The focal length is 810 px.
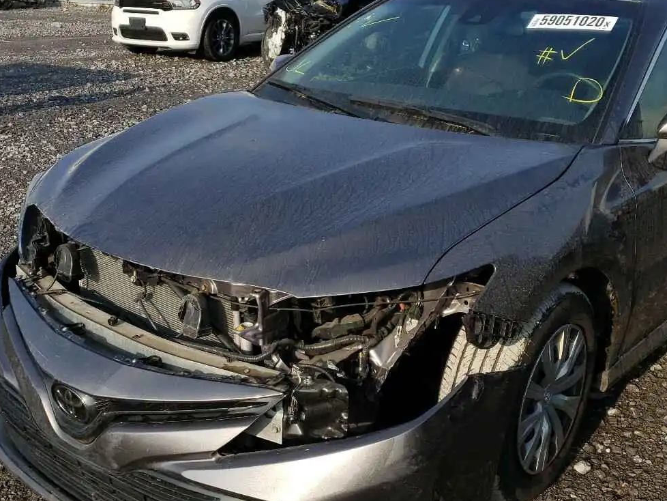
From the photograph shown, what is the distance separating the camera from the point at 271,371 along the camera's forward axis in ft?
6.85

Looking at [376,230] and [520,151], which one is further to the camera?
[520,151]

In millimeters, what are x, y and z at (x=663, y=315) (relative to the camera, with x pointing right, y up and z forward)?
(1330, -262, 3202)

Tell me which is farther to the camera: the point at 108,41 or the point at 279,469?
the point at 108,41

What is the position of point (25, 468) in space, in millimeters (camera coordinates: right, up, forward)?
(-962, -681, 2585)

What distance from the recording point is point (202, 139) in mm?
3013

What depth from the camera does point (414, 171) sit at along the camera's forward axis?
2.55 m

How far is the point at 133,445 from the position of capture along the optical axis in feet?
6.82

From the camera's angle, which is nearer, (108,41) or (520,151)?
(520,151)

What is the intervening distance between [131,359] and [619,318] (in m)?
1.67

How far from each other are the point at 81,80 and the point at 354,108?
29.2 feet

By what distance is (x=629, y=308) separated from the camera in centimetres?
287

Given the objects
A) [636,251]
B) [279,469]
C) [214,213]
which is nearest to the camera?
[279,469]

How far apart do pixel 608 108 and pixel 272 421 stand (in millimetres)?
1691

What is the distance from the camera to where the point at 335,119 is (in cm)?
312

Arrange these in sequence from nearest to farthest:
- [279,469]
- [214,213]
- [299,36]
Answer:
1. [279,469]
2. [214,213]
3. [299,36]

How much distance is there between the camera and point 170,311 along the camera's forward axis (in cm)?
234

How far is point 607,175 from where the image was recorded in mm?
2674

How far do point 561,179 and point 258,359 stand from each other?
115cm

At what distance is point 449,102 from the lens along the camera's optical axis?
10.3ft

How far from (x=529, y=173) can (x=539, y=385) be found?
669 millimetres

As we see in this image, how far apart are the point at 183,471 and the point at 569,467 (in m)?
1.54

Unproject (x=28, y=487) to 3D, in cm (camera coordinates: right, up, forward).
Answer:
(-94, -73, 255)
